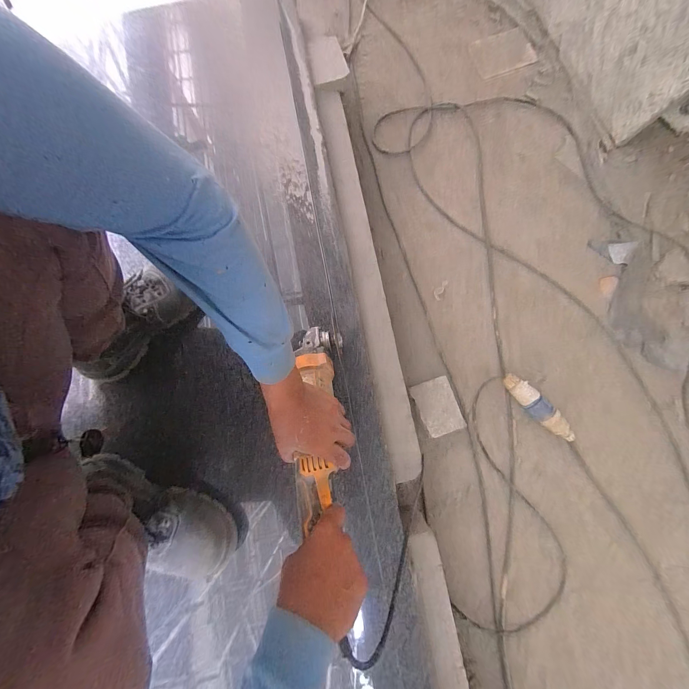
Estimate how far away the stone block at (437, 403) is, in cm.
70.4
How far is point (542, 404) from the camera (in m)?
0.652
